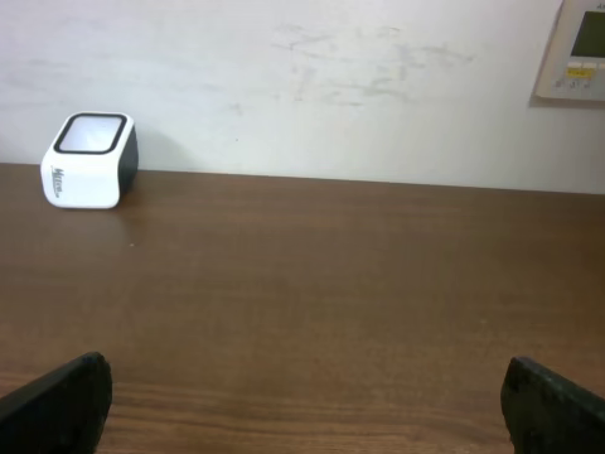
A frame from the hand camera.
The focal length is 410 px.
The range offset of the spot at pixel (57,352) beyond the spot at pixel (538,373) is 22.9 cm.
The estimated distance from the spot at pixel (57,352) to the spot at pixel (538,373) is 33.5 cm.
Looking through the camera, the spot at pixel (484,157) is about 62.4 cm away.
The scene depth at the spot at pixel (601,413) is 6.6 cm.
Measured in 3D, the distance from the spot at pixel (484,157) to the spot at pixel (601,413) is 61.9 cm.
Measured from the camera, the farther of the spot at pixel (125,309) and the spot at pixel (290,399) is the spot at pixel (125,309).
